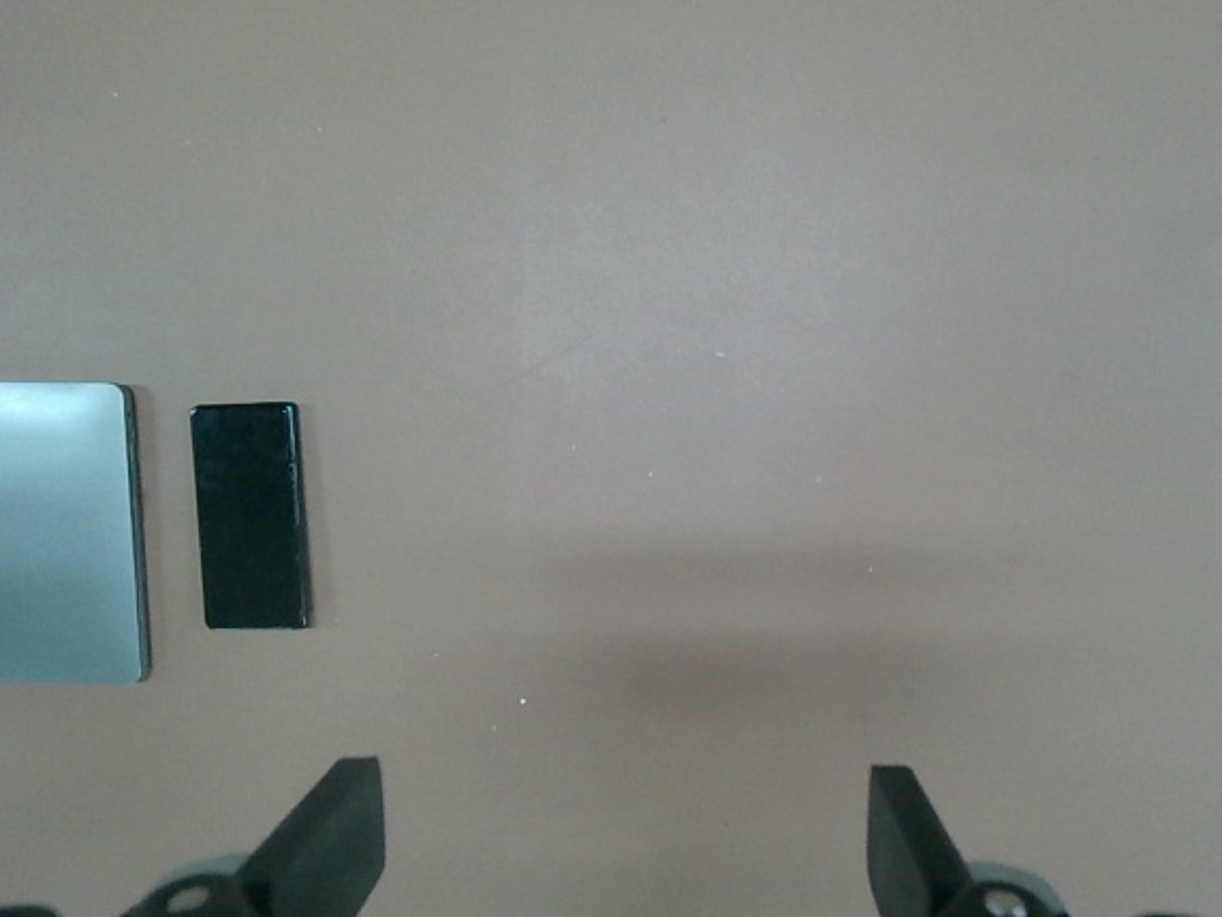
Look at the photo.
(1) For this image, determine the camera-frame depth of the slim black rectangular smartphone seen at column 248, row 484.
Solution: ~56.4 centimetres
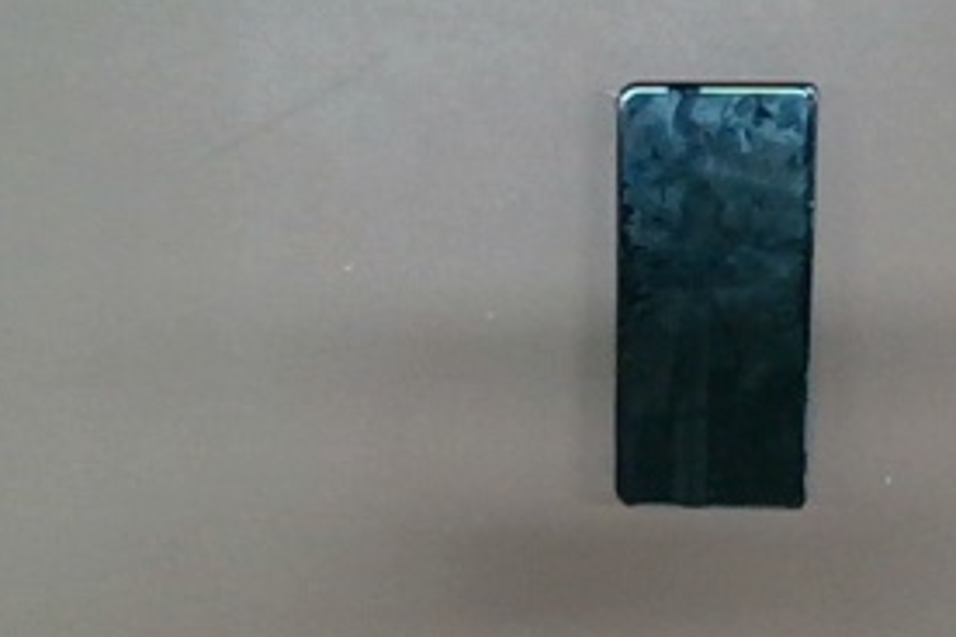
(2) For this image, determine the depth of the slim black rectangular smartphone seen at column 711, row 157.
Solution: ~48.1 centimetres
